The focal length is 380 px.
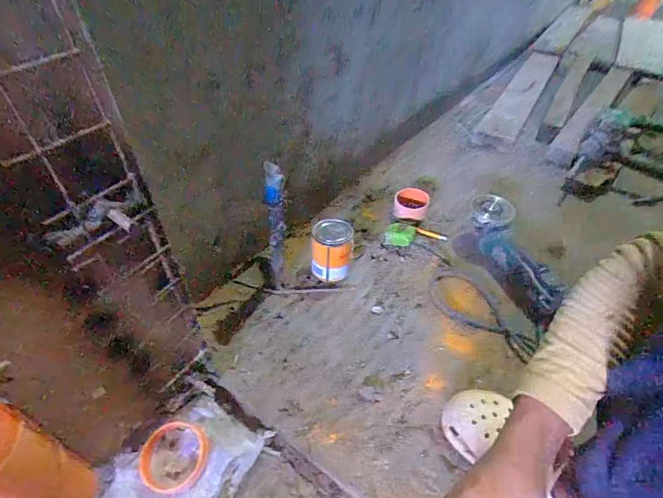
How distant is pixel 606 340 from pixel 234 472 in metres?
0.502

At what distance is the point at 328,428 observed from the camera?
59.2cm

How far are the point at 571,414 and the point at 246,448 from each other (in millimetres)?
437

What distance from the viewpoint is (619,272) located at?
36.6 centimetres

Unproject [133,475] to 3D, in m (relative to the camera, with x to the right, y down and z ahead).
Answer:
(-0.276, 0.316, 0.526)

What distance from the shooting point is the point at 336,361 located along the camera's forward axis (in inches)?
26.42

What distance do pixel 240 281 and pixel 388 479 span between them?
432 mm

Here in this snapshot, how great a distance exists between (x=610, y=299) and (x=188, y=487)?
0.574 meters

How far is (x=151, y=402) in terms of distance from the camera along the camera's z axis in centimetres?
55.6

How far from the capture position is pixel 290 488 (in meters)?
0.543

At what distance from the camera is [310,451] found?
56.9cm

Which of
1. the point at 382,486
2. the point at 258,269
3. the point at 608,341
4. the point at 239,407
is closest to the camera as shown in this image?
the point at 608,341

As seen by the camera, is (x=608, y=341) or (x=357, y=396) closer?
(x=608, y=341)

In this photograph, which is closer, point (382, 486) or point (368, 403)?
point (382, 486)

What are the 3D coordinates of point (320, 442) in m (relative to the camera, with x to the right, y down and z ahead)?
(-0.016, 0.296, 0.579)

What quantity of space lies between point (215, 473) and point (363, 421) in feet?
0.756

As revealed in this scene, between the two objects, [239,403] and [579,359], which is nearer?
[579,359]

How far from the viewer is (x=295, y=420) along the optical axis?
59.8cm

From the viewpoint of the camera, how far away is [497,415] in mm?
547

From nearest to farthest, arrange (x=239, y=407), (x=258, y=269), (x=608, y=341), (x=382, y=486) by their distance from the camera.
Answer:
1. (x=608, y=341)
2. (x=382, y=486)
3. (x=239, y=407)
4. (x=258, y=269)

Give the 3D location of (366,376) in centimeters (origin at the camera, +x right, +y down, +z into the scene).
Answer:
(6.0, 21.9, 64.9)

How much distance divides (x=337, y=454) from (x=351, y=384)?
111 mm

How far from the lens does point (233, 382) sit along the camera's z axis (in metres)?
0.617
